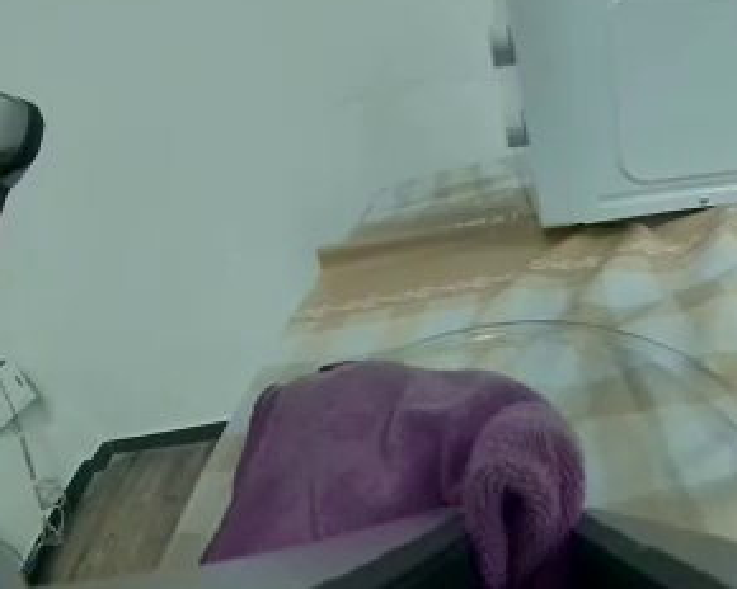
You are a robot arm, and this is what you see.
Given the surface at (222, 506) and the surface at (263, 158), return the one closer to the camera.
The surface at (222, 506)

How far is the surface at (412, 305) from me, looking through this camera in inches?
Roughly 12.7 inches

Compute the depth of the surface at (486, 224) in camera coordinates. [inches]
Roughly 16.4 inches

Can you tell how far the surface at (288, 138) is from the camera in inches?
Roughly 41.6 inches

